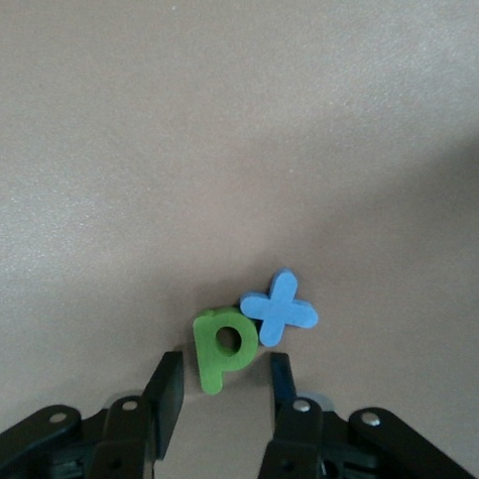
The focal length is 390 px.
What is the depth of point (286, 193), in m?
0.15
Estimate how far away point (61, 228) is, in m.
0.15
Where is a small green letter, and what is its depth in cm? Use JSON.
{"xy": [216, 358], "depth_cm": 15.0}
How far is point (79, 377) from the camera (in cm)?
15.8
